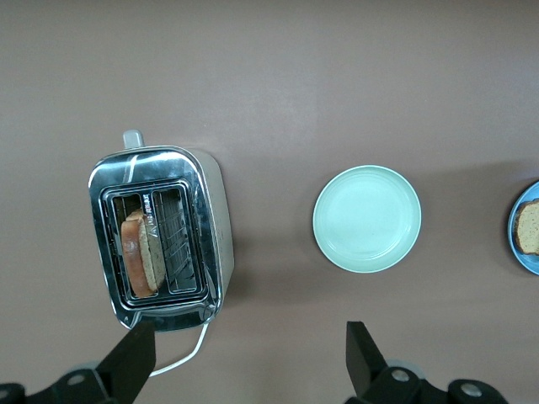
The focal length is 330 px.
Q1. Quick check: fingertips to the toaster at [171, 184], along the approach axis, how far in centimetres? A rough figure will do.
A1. It's 25 cm.

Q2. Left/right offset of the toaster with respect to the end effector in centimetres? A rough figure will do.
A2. 12 cm left.

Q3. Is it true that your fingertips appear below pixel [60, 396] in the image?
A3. No.

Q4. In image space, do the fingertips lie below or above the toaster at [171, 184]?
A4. In the picture, the fingertips are below the toaster at [171, 184].

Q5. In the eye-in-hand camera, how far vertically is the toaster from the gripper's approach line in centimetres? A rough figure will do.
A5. Just 7 cm up.

